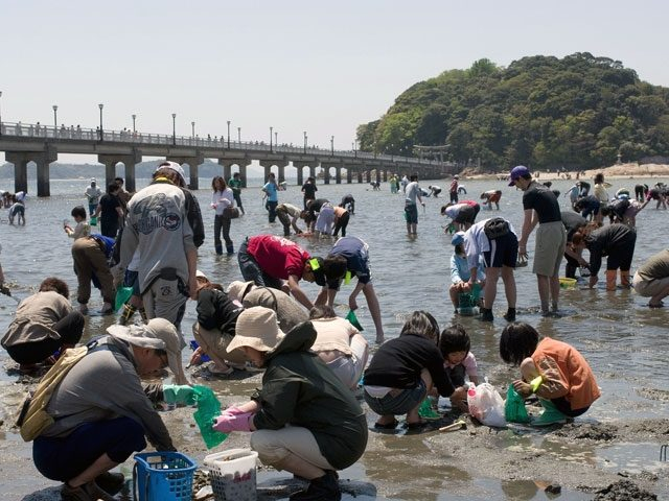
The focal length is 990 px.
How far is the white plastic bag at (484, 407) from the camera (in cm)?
688.3
